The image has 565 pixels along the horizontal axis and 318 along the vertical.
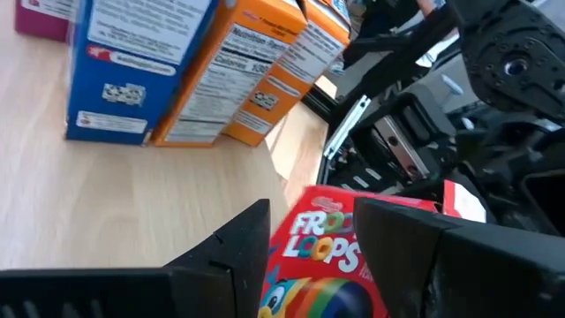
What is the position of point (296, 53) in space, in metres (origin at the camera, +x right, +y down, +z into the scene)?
(0.007, -0.066, 0.173)

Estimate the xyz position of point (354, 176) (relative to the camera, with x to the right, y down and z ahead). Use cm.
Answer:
(19.5, 4.0, 80.2)

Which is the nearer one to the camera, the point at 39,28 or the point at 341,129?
the point at 39,28

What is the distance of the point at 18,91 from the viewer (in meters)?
0.159

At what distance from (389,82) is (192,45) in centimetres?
56.0

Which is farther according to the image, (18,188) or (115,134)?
(115,134)

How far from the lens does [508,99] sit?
0.200m

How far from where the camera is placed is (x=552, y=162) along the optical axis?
0.489 ft

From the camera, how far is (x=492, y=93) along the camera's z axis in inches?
8.14

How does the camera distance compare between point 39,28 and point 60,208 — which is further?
point 39,28

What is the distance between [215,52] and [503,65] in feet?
0.666

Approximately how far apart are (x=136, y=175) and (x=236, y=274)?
13.8 centimetres

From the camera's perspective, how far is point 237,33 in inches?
5.20

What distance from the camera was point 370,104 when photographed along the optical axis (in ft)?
2.121

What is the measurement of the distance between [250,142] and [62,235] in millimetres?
141

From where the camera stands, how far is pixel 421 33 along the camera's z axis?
51.6 centimetres

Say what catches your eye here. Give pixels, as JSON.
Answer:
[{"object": "red box", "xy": [322, 252]}]

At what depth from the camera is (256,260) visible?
0.080 metres
